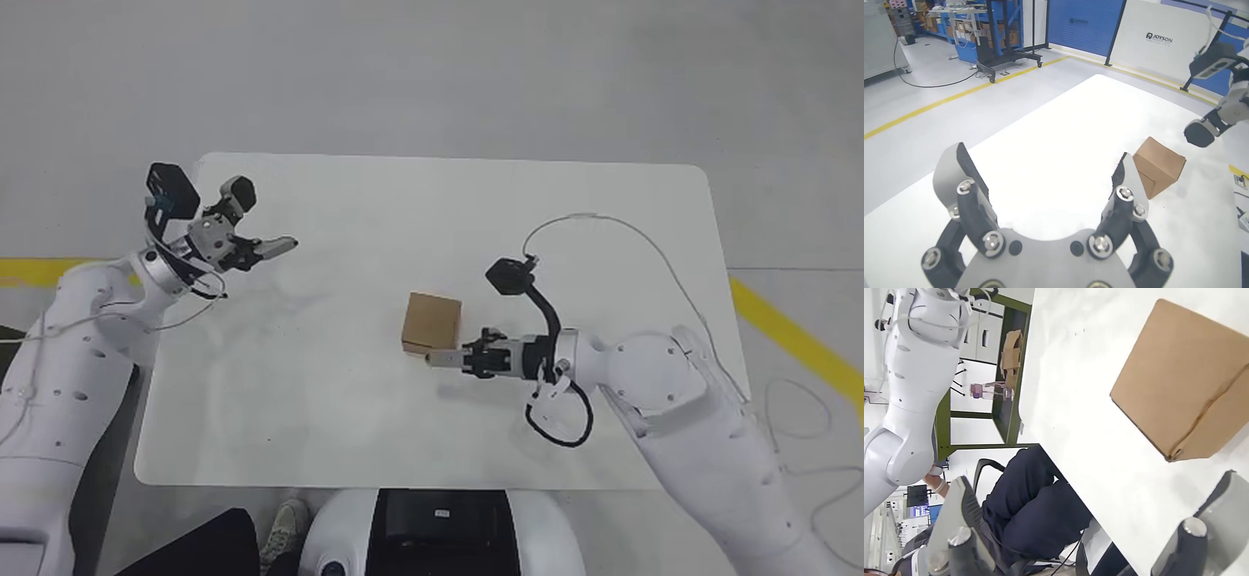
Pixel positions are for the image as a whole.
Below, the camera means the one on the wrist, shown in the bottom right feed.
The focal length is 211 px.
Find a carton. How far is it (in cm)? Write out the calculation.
Position in the image: (1197, 389)
Edge pixels: (1138, 428), (1234, 330)
Size in the image = sqrt((1234 - 1138)**2 + (428 - 330)**2) = 137 px
Actual size ~ 8.2 cm
Distance = focal length * actual size / size in the image = 211 * 8.2 / 137 = 12.6 cm
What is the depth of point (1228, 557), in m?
0.071
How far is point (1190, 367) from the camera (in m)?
0.128
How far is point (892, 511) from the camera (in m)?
5.370
